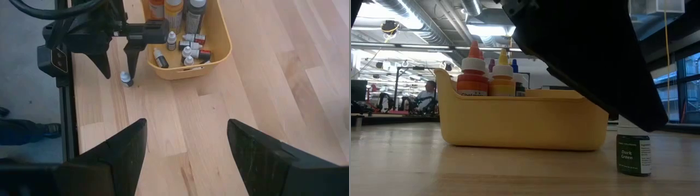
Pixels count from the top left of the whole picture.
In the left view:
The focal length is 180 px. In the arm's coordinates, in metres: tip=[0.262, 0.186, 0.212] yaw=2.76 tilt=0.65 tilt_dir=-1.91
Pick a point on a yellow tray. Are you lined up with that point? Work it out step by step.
Yellow tray: pixel (218, 51)
Where the gripper would land if lowered vertically: (184, 143)
Offset right in the image ≈ 0.067 m
Offset up in the image ≈ 0.169 m
Image right, in the arm's axes = (cos(yaw), sin(yaw)) = (cos(2.76), sin(2.76)) = (-0.928, 0.372)
Image up, in the arm's axes = (-sin(yaw), cos(yaw)) = (-0.372, -0.928)
Move = offset right × image right + offset up × image up = 0.067 × (-0.928, 0.372) + 0.169 × (-0.372, -0.928) = (-0.125, -0.132) m
Target = tip + move = (0.262, 0.186) + (-0.125, -0.132) = (0.137, 0.054) m
Distance to move = √((-0.125)² + (-0.132)²) = 0.182 m
Lined up (within 0.02 m)? 0.182 ≥ 0.02, so no
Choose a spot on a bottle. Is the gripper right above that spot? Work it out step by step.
Bottle: pixel (127, 80)
Where the gripper would land if lowered vertically: (184, 143)
Offset right in the image ≈ -0.104 m
Offset up in the image ≈ 0.111 m
Image right, in the arm's axes = (cos(yaw), sin(yaw)) = (cos(2.76), sin(2.76)) = (-0.928, 0.372)
Image up, in the arm's axes = (-sin(yaw), cos(yaw)) = (-0.372, -0.928)
Move = offset right × image right + offset up × image up = -0.104 × (-0.928, 0.372) + 0.111 × (-0.372, -0.928) = (0.055, -0.142) m
Target = tip + move = (0.262, 0.186) + (0.055, -0.142) = (0.317, 0.044) m
Distance to move = √(0.055² + (-0.142)²) = 0.152 m
Lined up (within 0.02 m)? 0.152 ≥ 0.02, so no
